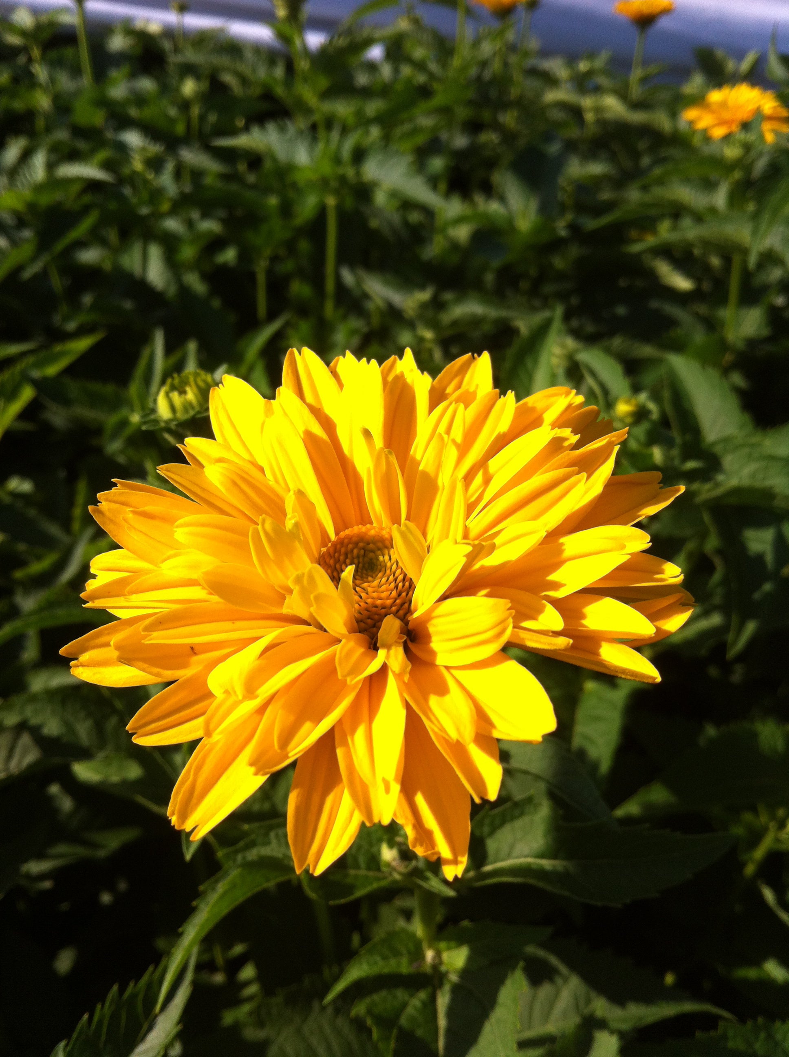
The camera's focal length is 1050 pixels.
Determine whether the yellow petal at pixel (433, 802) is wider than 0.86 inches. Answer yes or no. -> No
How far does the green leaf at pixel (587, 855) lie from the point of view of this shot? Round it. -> 6 inches
